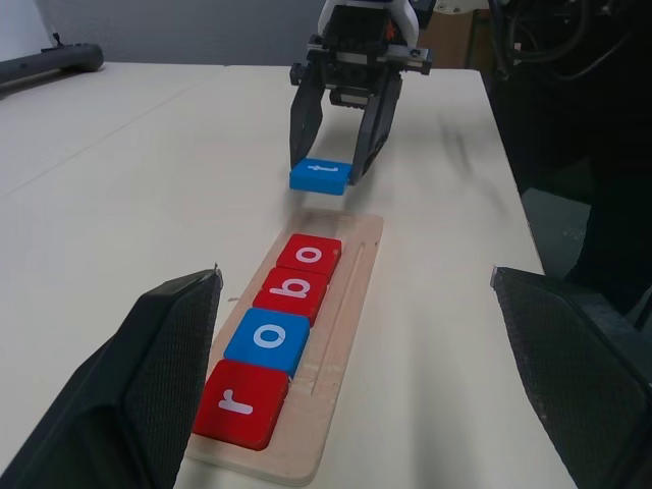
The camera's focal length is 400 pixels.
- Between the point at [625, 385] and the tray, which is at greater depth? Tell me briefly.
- It's the tray.
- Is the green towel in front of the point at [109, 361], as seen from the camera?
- I can't spot any green towel.
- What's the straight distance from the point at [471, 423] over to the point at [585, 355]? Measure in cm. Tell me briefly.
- 11.7 cm or so.
